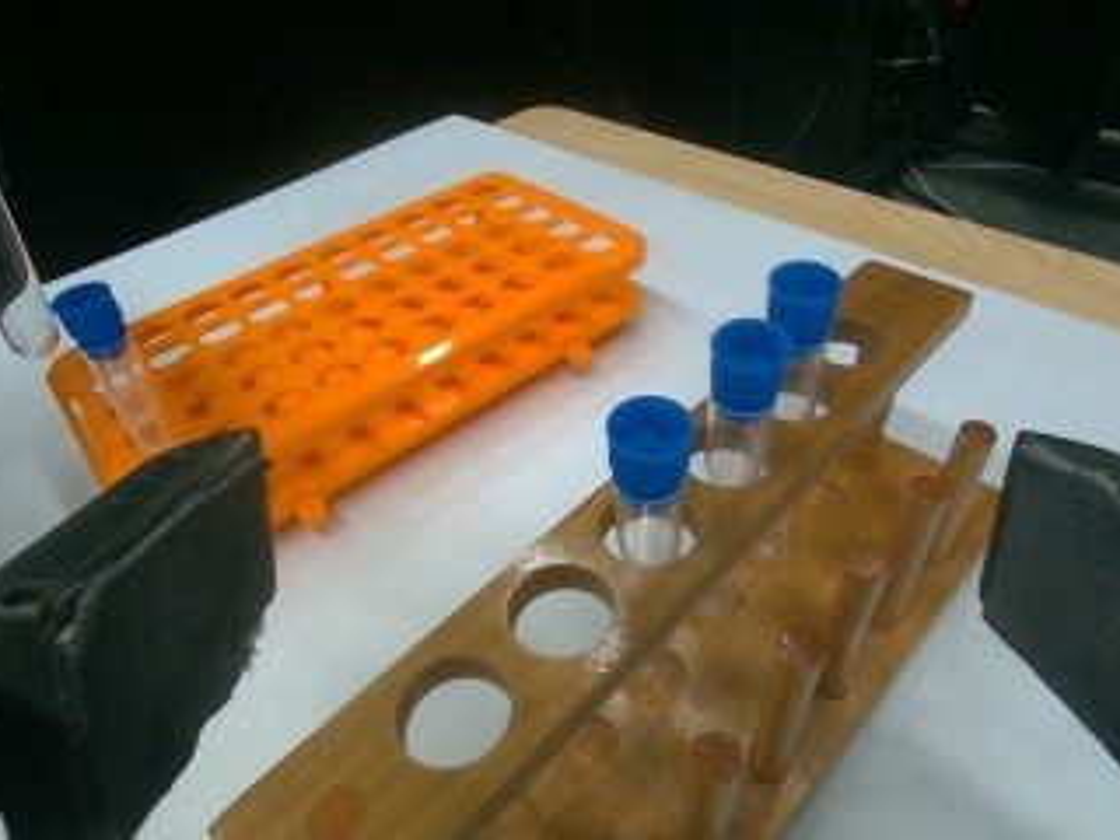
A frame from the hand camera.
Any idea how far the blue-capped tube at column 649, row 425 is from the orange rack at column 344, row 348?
The distance is about 19.1 cm.
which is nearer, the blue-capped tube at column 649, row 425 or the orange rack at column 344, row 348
The nearer one is the blue-capped tube.
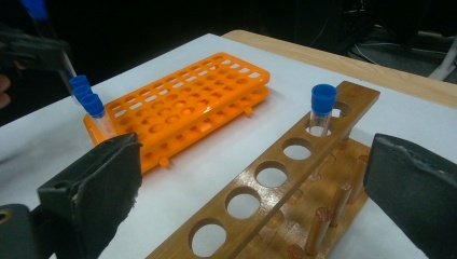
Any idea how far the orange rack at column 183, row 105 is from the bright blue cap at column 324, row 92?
The distance is about 19.8 cm.
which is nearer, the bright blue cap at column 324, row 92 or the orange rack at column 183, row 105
The nearer one is the bright blue cap.
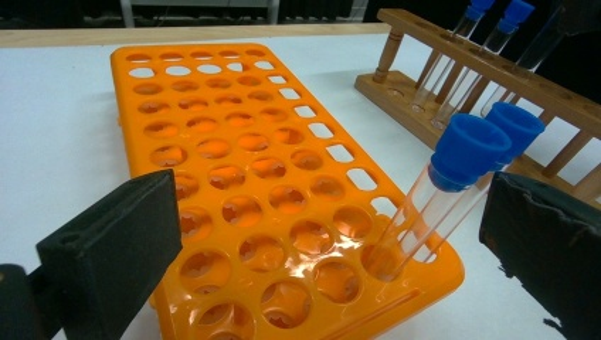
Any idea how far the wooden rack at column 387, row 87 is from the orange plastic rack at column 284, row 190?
The distance is about 23.2 cm.
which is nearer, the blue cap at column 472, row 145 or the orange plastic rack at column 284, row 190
The nearer one is the blue cap.
